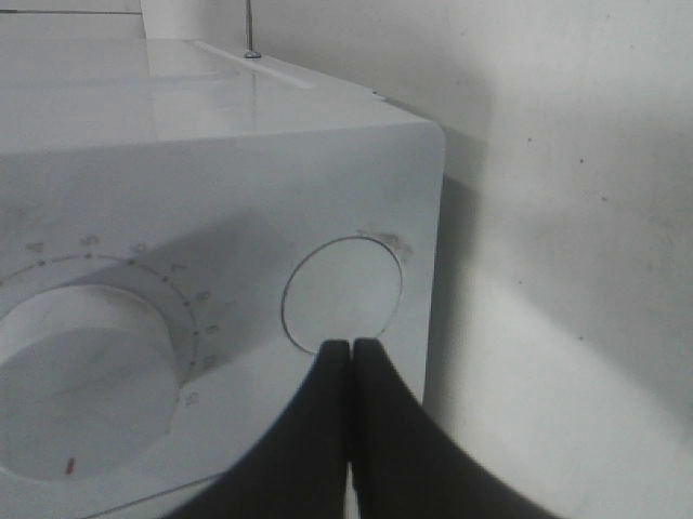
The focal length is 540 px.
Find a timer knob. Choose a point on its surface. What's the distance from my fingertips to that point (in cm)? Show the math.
Where the fingertips would meet: at (347, 378), depth: about 12.0 cm
Timer knob: at (90, 383), depth: about 10.5 cm
Forward = object depth - fingertip depth = 10.5 - 12.0 = -1.5 cm
Right of the fingertips: about -5.0 cm
Down from the fingertips: about -0.3 cm
Total distance = sqrt(forward^2 + right^2 + down^2) = sqrt((-1.5)^2 + (-5.0)^2 + (-0.3)^2) = 5.2 cm
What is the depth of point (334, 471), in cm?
7.0
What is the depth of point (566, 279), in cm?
13.3
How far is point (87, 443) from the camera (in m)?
0.110
